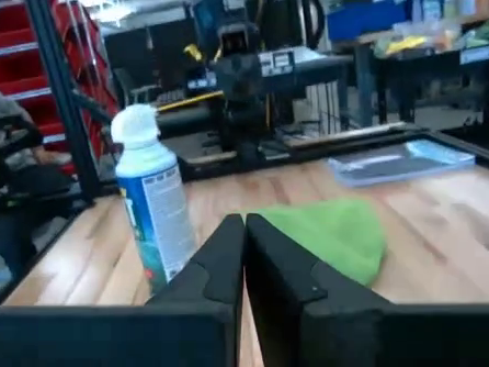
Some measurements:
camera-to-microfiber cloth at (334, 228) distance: 411mm.
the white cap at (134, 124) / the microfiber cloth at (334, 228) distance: 253mm.
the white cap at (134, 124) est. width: 45mm.
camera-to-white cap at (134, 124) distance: 360mm.
